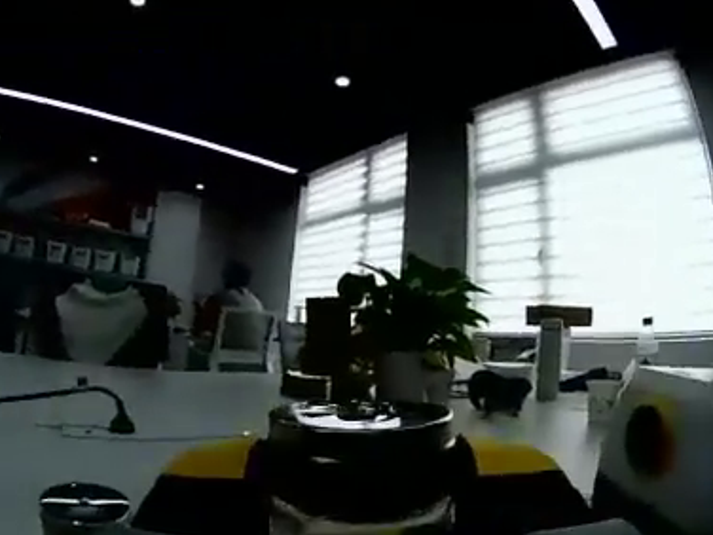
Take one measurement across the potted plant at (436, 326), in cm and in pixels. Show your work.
Real size ≈ 31.6 cm
Opposite edges: (354, 343), (484, 317)
Size in the image = √((484 − 354)² + (343 − 317)²) = 133 px
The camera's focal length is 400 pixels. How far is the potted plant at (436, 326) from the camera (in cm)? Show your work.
Depth = focal length × real size ÷ size in the image = 400 × 31.6 ÷ 133 = 95.0 cm
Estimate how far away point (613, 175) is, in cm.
203.0
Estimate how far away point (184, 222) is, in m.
4.96
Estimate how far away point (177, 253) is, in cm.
479.3
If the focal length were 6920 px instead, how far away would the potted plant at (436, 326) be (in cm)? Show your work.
Depth = focal length × real size ÷ size in the image = 6920 × 31.6 ÷ 133 = 1644.2 cm
